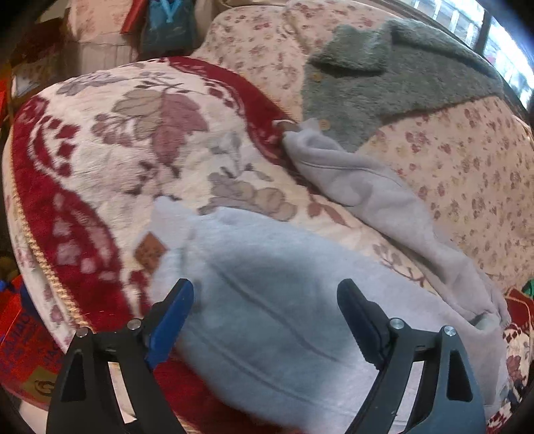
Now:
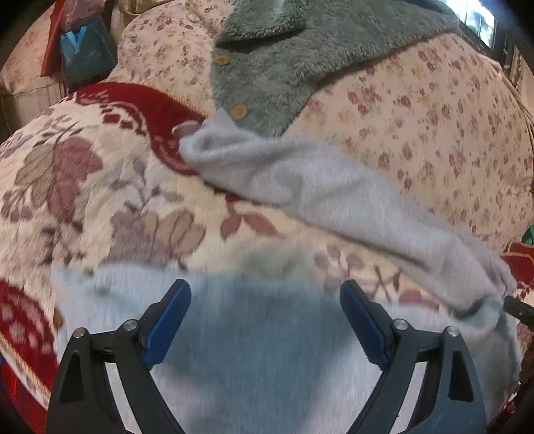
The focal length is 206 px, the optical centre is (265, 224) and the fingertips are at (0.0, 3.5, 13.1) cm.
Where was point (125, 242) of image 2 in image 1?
[225, 198]
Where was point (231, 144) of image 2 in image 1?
[327, 148]
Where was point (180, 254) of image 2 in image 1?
[279, 220]
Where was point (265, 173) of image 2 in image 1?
[344, 178]
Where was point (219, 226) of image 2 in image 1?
[306, 208]
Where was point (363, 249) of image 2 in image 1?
[401, 253]
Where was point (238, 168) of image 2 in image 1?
[329, 168]
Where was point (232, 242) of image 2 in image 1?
[316, 221]
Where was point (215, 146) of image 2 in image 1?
[316, 146]
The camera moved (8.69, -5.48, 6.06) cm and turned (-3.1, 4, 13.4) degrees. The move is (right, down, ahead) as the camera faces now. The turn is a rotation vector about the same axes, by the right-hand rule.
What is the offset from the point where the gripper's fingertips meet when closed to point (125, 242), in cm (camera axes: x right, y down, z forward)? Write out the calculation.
Match in image 1: (225, 198)
Lens distortion: too large to triangulate
Estimated depth ~ 20.2 cm
Right of the camera ~ -16.6 cm
Down from the camera ~ 2.1 cm
From the fingertips = (right, down, depth) - fingertips = (-16.6, 2.1, 20.2) - (0.0, 3.5, 13.1) = (-16.6, -1.4, 7.1) cm
Is that point where the fingertips would close? no
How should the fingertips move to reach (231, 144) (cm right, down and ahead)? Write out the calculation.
Match in image 1: (327, 148)
Lens distortion: too large to triangulate
Estimated depth ~ 23.3 cm
Right of the camera ~ -4.1 cm
Down from the camera ~ -9.7 cm
From the fingertips = (right, down, depth) - fingertips = (-4.1, -9.7, 23.3) - (0.0, 3.5, 13.1) = (-4.1, -13.2, 10.2) cm
Is that point where the fingertips would close? no
